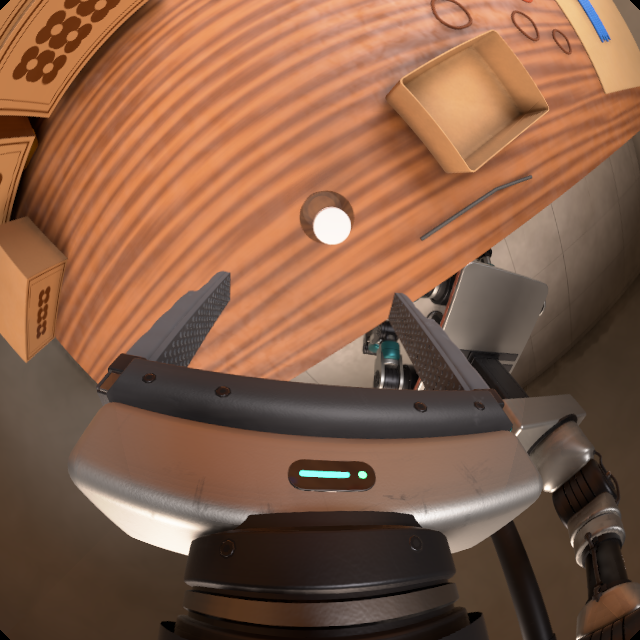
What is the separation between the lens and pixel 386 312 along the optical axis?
20.78 inches

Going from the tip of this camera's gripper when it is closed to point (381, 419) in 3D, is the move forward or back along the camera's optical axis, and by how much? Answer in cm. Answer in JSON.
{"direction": "back", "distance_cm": 13.8}

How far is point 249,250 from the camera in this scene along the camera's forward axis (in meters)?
0.46

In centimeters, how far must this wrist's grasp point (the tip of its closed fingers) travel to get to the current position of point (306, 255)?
28.1

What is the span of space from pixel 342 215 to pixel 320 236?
2.7 centimetres

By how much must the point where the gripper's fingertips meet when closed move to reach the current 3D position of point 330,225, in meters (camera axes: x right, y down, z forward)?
(0.015, -0.065, 0.021)

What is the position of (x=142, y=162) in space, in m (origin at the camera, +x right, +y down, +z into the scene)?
(-0.334, -0.296, 0.366)

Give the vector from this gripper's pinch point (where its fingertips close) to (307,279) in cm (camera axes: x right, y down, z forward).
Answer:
(-1.7, -5.6, 28.4)

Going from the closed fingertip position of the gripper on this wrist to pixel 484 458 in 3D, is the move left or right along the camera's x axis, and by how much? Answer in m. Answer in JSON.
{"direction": "right", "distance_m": 0.051}

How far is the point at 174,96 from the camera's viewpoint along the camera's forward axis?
1.029ft

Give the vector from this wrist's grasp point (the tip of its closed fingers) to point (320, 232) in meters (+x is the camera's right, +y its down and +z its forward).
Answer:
(0.007, -0.059, 0.024)

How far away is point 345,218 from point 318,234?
0.03m

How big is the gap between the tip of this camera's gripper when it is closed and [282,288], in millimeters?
300

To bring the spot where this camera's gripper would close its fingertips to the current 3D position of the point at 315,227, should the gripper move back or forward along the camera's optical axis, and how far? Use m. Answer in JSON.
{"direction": "forward", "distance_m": 0.022}

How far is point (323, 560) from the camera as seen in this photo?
2.9cm

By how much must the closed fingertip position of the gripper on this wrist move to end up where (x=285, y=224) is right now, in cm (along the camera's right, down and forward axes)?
(-5.4, -14.7, 23.6)

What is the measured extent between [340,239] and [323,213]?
0.093 feet

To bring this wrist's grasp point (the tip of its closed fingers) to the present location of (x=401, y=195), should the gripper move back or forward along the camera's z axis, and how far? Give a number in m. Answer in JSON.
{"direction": "forward", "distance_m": 0.216}

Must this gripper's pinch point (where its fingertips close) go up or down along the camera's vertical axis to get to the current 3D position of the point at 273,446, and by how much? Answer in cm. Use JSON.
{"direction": "down", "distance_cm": 4.8}

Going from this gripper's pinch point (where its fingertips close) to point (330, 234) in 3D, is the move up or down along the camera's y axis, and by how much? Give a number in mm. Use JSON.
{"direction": "up", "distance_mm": 58}
